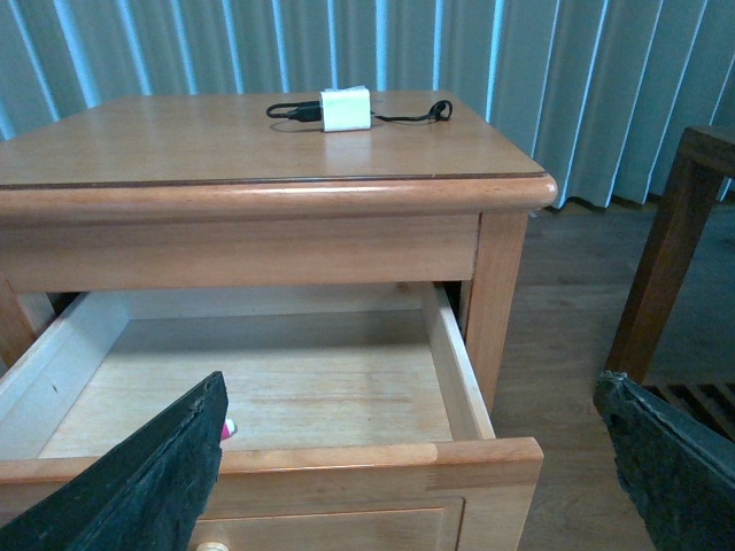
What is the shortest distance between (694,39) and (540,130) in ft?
1.539

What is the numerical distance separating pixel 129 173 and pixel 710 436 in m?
0.369

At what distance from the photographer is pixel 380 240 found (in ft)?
1.154

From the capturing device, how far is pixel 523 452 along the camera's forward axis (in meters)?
0.235

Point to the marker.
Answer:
(231,429)

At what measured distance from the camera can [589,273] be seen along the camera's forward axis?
3.909ft

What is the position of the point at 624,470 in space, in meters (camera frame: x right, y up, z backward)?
(0.051, -0.038, -0.091)

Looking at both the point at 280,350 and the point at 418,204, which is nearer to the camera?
the point at 418,204

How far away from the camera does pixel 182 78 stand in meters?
1.220

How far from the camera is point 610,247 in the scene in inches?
51.89

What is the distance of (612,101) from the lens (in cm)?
141.4

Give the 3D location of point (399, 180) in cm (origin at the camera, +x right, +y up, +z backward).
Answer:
(2.2, 7.2, -32.7)

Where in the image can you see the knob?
(210, 546)

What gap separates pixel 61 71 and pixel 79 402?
3.695ft

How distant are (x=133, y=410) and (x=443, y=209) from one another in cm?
32.2

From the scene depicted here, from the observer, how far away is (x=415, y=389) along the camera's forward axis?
418 mm

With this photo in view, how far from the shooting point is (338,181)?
12.77 inches

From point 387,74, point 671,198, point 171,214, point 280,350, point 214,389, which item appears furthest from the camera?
point 387,74

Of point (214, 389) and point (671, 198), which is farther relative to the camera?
point (671, 198)
